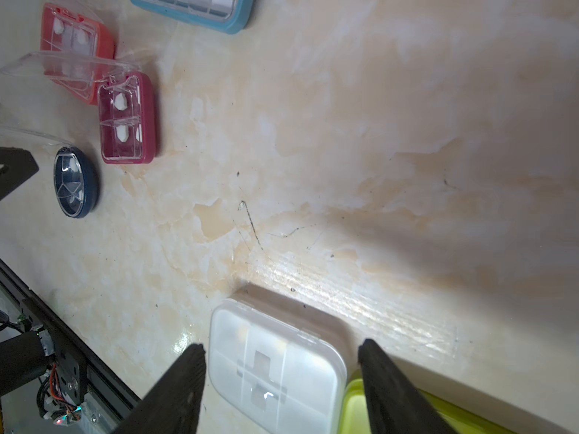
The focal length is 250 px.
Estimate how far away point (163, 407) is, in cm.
6.7
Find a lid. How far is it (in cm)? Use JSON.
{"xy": [276, 372], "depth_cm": 15.9}
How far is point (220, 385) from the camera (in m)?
0.184
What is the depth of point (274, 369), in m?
0.159
